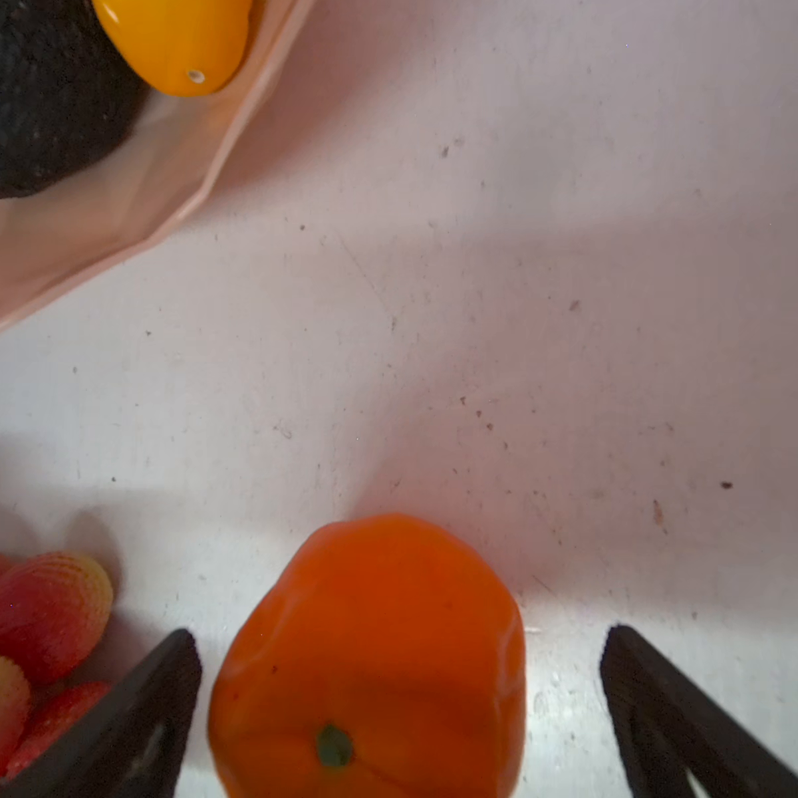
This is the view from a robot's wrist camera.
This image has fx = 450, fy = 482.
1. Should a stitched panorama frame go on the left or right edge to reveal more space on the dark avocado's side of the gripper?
Left.
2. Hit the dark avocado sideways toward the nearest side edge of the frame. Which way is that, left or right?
Left.
